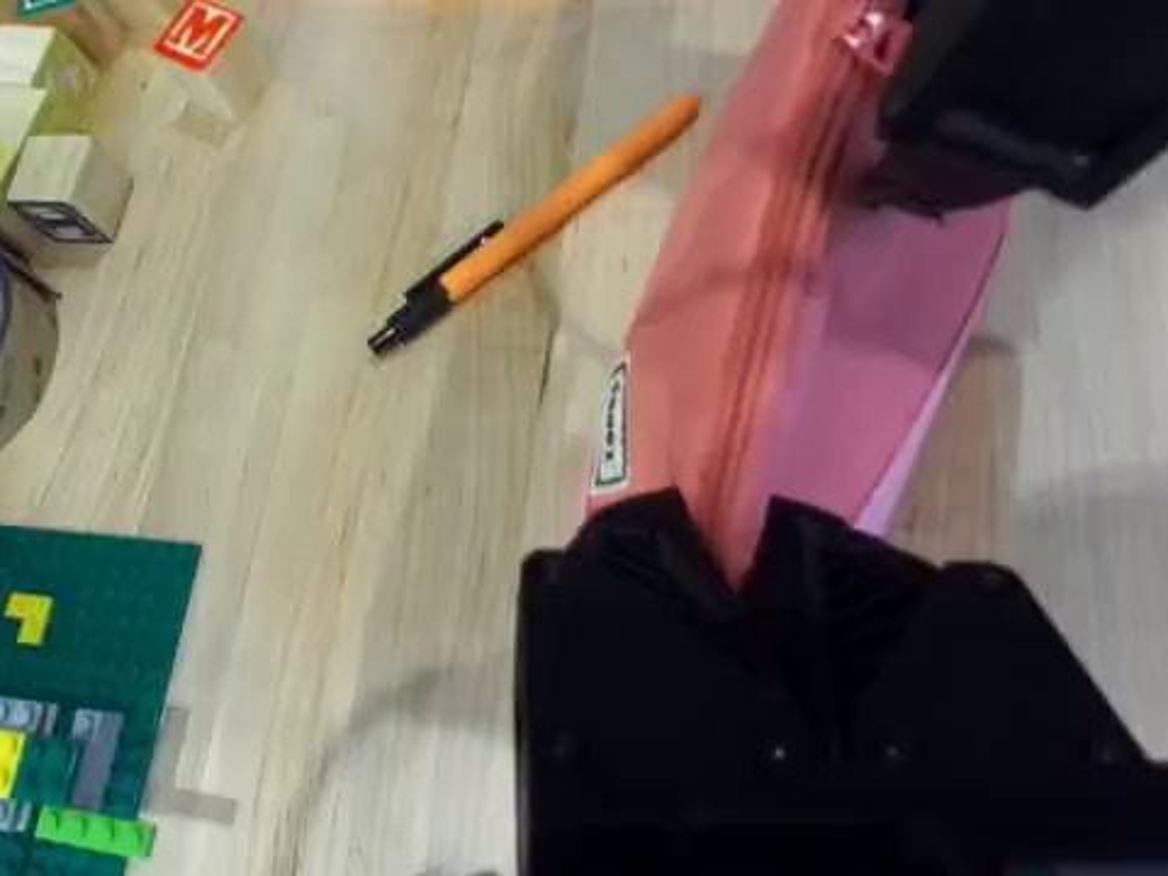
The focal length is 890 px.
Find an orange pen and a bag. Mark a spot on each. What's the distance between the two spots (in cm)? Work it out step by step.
Orange pen: at (507, 242), depth ~ 30.5 cm
Bag: at (809, 305), depth ~ 19.2 cm
Difference across the image ~ 7.5 cm
Depth difference = 30.5 - 19.2 = 11.3 cm
Distance = sqrt(difference across the image**2 + depth difference**2) = sqrt(7.5**2 + 11.3**2) = 13.6 cm
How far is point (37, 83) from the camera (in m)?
0.357
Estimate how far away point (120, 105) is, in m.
0.380
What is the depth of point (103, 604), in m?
0.301
